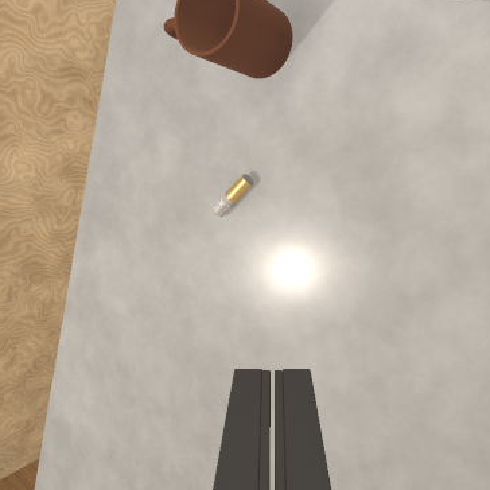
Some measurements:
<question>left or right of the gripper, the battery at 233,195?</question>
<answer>left</answer>
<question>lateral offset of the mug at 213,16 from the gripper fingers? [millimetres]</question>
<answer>left by 53</answer>
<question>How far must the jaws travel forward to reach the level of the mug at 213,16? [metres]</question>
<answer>0.353</answer>
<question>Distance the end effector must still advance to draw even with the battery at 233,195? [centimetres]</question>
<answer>31.3</answer>
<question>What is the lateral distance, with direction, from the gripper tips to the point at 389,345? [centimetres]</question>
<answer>right by 9.8</answer>
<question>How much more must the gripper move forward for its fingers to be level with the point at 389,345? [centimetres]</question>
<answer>20.4</answer>
